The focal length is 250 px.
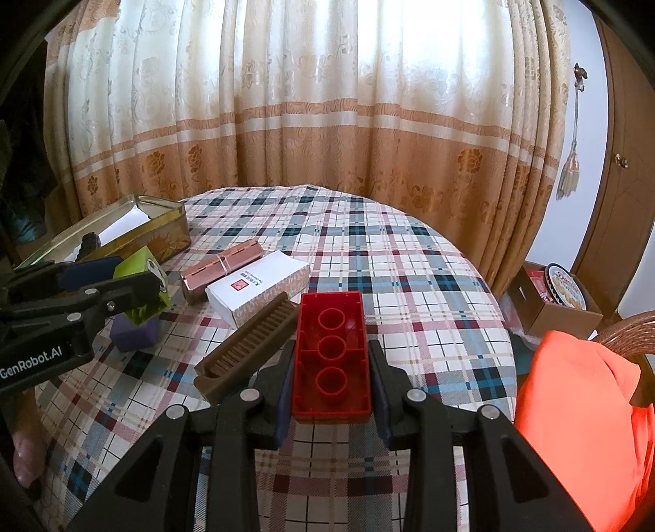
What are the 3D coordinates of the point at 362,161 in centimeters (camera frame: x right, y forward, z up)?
(8.0, 56.8, 29.7)

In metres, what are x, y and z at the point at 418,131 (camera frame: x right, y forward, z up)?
(0.230, 0.545, 0.393)

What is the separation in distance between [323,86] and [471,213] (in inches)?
21.26

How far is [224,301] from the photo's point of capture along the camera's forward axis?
16.4cm

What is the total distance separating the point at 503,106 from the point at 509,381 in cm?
66.5

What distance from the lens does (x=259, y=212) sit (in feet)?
1.194

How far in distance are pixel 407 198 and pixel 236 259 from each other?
600mm

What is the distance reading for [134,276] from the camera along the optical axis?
10.7 centimetres

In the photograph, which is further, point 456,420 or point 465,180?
point 465,180

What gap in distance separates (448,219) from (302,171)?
45.9 cm

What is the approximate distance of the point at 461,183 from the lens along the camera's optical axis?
2.062 feet

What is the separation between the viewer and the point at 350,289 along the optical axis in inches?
8.51

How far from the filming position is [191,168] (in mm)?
569

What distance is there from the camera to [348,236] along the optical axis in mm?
296

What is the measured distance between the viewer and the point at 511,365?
0.450ft

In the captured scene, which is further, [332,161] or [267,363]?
[332,161]

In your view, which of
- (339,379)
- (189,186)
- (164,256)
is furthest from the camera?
(189,186)

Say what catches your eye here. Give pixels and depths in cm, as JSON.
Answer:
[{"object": "red brick", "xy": [330, 356], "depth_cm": 10.9}]
